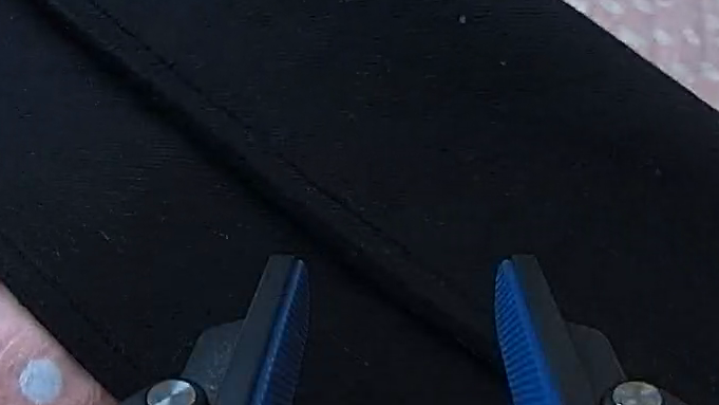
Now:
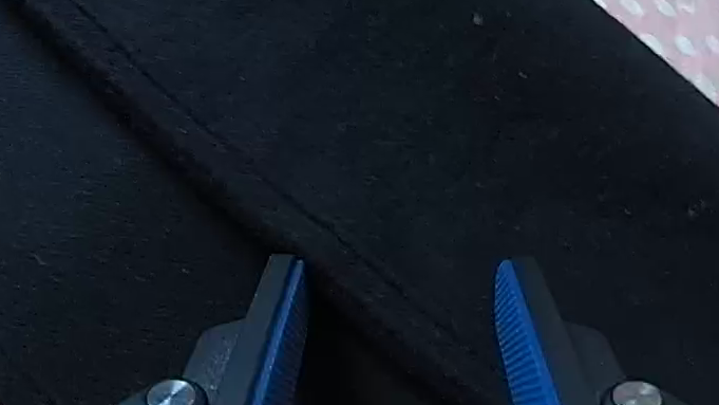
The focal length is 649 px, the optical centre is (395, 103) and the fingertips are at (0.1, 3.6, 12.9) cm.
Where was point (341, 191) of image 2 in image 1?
[353, 171]
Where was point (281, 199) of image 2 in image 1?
[302, 179]
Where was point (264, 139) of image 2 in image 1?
[287, 130]
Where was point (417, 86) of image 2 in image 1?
[412, 79]
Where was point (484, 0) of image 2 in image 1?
[466, 4]
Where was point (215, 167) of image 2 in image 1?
[247, 155]
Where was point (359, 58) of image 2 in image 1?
[362, 59]
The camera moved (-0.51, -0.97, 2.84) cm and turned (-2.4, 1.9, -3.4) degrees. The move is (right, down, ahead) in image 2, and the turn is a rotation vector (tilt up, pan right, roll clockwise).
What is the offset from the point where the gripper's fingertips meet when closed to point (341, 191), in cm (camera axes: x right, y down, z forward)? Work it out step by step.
In image 1: (353, 171)
Lens distortion: small
With the camera's turn undone = (353, 171) rotated by (2.4, -1.9, 3.4) degrees = (328, 141)
Parallax in y = 141 − 191 = -50 px
Pixels from centre = 141 − 103 = 38 px
Depth = (focal length × move down − pixels from centre × move ahead) / parallax = (649 × (-0.97) − 38 × 2.84) / (-50) = (-629.53 − 107.92) / (-50) = -737.45 / (-50) = 14.7 cm
Right of the camera = (x − centre x) × depth / focal length = (341 − 395) × 14.7 / 649 = -1.2 cm
Down from the camera = (y − centre y) × depth / focal length = (191 − 103) × 14.7 / 649 = 2.0 cm
From the fingertips = (right, down, depth) − fingertips = (-1.2, 2.0, 14.7) − (0.1, 3.6, 12.9) = (-1.3, -1.6, 1.8) cm
Between the fingers? no
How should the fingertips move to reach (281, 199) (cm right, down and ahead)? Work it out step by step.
In image 1: (302, 179)
Lens distortion: small
With the camera's turn undone = (302, 179) rotated by (2.4, -1.9, 3.4) degrees = (277, 146)
Parallax in y = 146 − 199 = -53 px
Pixels from centre = 146 − 103 = 43 px
Depth = (focal length × move down − pixels from centre × move ahead) / parallax = (649 × (-0.97) − 43 × 2.84) / (-53) = (-629.53 − 122.12) / (-53) = -751.65 / (-53) = 14.2 cm
Right of the camera = (x − centre x) × depth / focal length = (281 − 395) × 14.2 / 649 = -2.5 cm
Down from the camera = (y − centre y) × depth / focal length = (199 − 103) × 14.2 / 649 = 2.1 cm
From the fingertips = (right, down, depth) − fingertips = (-2.5, 2.1, 14.2) − (0.1, 3.6, 12.9) = (-2.6, -1.5, 1.3) cm
Between the fingers? no
